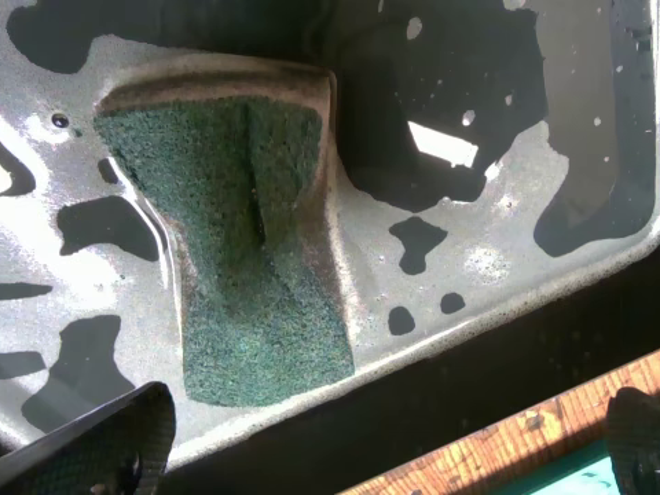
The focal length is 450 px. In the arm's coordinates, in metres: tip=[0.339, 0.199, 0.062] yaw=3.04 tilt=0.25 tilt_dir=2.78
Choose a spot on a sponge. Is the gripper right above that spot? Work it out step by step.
Sponge: at (216, 156)
Where the gripper would land: (342, 257)
Offset right in the image ≈ -0.030 m
Offset up in the image ≈ 0.046 m
Image right, in the arm's axes = (cos(yaw), sin(yaw)) = (cos(3.04), sin(3.04)) = (-0.995, 0.101)
Image up, in the arm's axes = (-sin(yaw), cos(yaw)) = (-0.101, -0.995)
Move = offset right × image right + offset up × image up = -0.030 × (-0.995, 0.101) + 0.046 × (-0.101, -0.995) = (0.025, -0.049) m
Goal = tip + move = (0.339, 0.199) + (0.025, -0.049) = (0.364, 0.150) m
Length of the move = √(0.025² + (-0.049)²) = 0.055 m
Lined up (within 0.02 m)? 0.055 ≥ 0.02, so no
